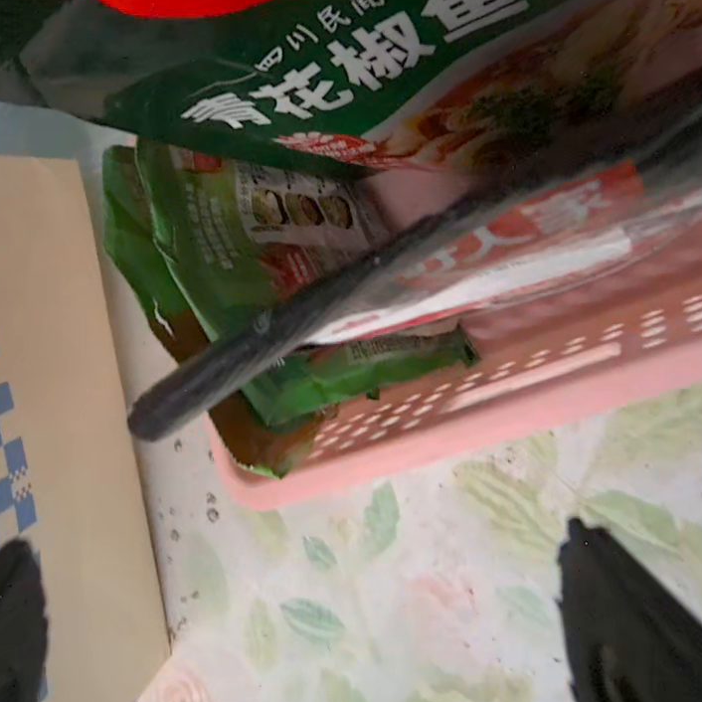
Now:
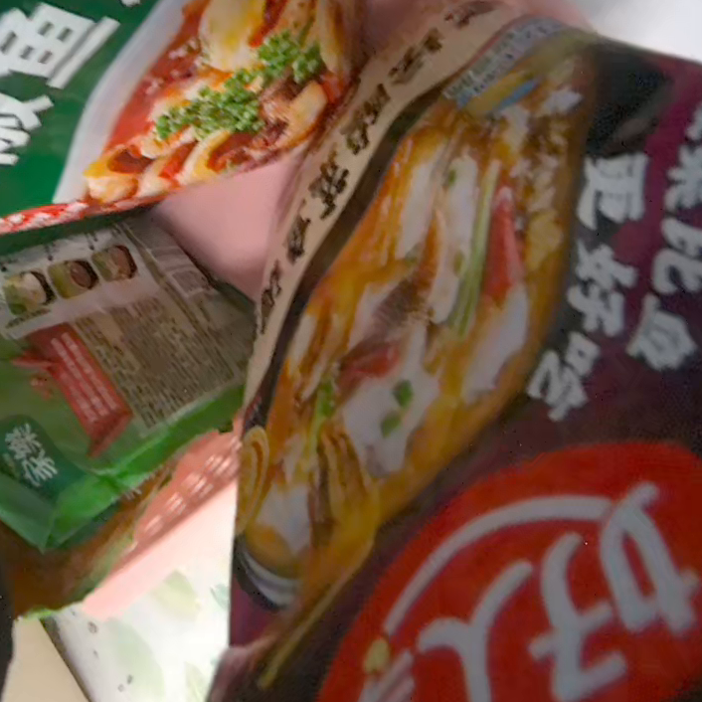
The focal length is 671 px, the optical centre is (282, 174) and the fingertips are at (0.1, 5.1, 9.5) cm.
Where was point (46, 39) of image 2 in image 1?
[476, 0]
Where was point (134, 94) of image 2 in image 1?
[483, 71]
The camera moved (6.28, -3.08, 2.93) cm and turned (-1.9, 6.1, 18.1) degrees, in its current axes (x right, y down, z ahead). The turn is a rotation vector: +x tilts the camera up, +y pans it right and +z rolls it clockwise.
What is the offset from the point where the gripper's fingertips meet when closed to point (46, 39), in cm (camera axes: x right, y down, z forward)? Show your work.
Match in image 1: (476, 0)
Lens distortion: small
With the camera's turn undone = (476, 0) rotated by (1.9, -6.1, -18.1) degrees = (338, -60)
Disparity in x = 338 - 46 = 292 px
Pixels from centre = 338 - 282 = 56 px
Depth = (focal length × move right - pixels from centre × move ahead) / disparity = (671 × 6.28 - 56 × 2.93) / 292 = (4213.88 - 164.08) / 292 = 4049.8 / 292 = 13.9 cm
Right of the camera ≈ -4.9 cm
Down from the camera ≈ -2.6 cm
Offset = (right, down, depth) - fingertips = (-4.9, -2.6, 13.9) - (0.1, 5.1, 9.5) = (-5.0, -7.7, 4.4) cm
Is that point where the fingertips would close? no
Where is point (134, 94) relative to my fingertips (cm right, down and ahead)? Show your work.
Match in image 1: (483, 71)
Lens distortion: small
With the camera's turn undone = (483, 71) rotated by (1.9, -6.1, -18.1) degrees = (365, 6)
Disparity in x = 365 - 134 = 231 px
Pixels from centre = 365 - 282 = 83 px
Depth = (focal length × move right - pixels from centre × move ahead) / disparity = (671 × 6.28 - 83 × 2.93) / 231 = (4213.88 - 243.19) / 231 = 3970.69 / 231 = 17.2 cm
Right of the camera ≈ -3.8 cm
Down from the camera ≈ -1.9 cm
Offset = (right, down, depth) - fingertips = (-3.8, -1.9, 17.2) - (0.1, 5.1, 9.5) = (-3.9, -7.0, 7.7) cm
Is that point where the fingertips would close? no
